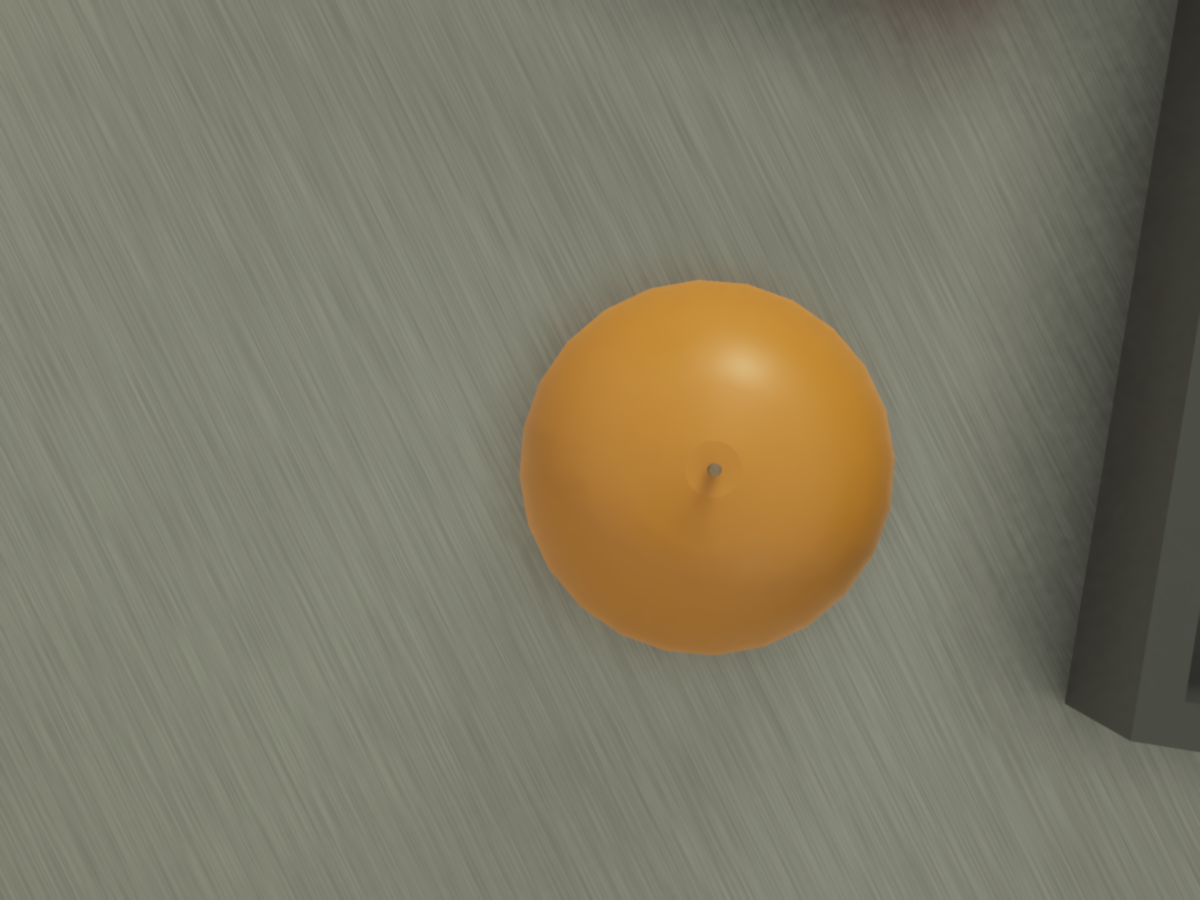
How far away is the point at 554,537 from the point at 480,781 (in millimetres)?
81

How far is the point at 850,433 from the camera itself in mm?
541

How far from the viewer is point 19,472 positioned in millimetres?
604

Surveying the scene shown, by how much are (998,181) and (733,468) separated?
116 mm

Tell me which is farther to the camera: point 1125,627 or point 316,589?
point 316,589

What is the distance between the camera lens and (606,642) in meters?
0.60

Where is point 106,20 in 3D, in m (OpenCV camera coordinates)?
(-0.111, -0.097, 0.603)

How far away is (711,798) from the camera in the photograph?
0.60 metres

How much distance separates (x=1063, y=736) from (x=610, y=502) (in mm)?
135

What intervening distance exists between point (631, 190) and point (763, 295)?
0.198 feet

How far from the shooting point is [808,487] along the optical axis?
0.54 metres

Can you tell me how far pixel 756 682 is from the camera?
0.60 m

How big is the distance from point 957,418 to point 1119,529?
4.9cm

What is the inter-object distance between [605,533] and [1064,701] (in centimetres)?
12.9

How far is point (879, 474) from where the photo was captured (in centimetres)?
55.0

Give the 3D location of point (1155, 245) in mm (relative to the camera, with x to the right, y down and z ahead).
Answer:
(121, -45, 584)

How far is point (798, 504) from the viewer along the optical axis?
1.752 feet

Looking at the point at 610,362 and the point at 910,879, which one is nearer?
the point at 610,362

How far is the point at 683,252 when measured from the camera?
1.980 ft

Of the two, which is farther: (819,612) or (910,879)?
(910,879)

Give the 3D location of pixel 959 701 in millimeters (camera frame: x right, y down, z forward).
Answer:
(81, 57, 604)
